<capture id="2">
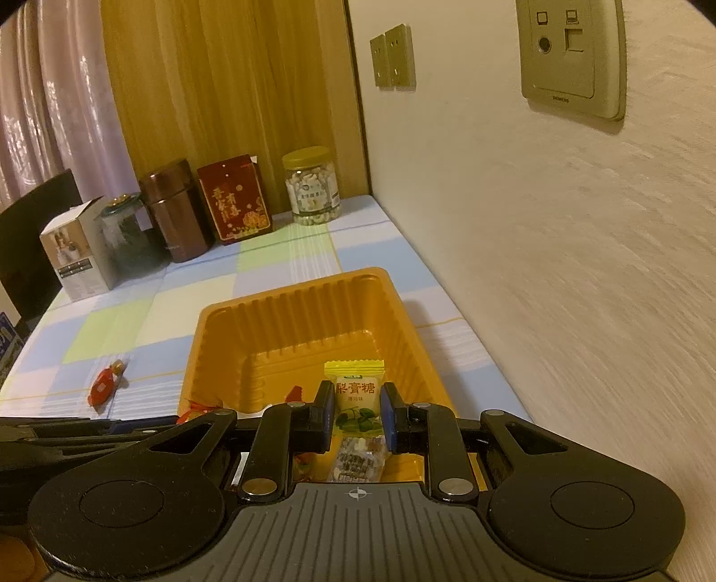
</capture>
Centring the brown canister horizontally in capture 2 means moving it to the right.
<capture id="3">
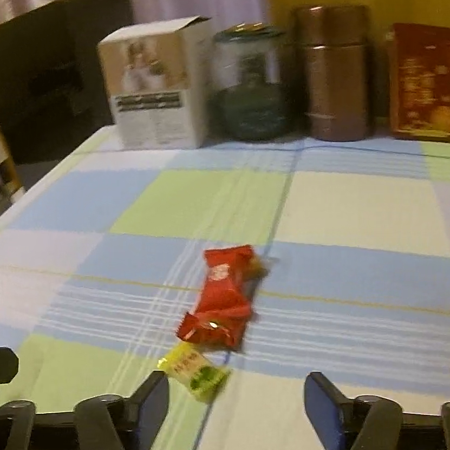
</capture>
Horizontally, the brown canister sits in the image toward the right.
